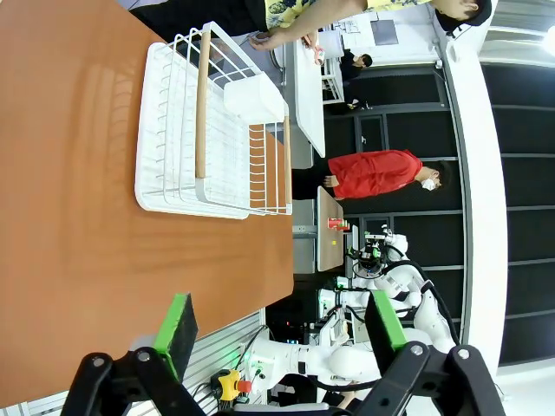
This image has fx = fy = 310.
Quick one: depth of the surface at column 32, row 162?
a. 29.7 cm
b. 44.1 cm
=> a. 29.7 cm
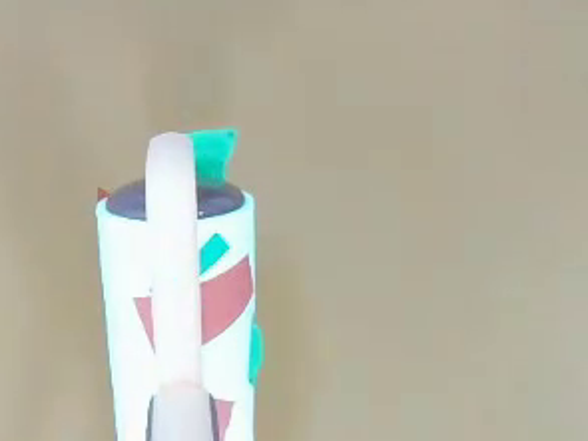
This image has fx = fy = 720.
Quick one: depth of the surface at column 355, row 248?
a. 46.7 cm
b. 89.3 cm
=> a. 46.7 cm
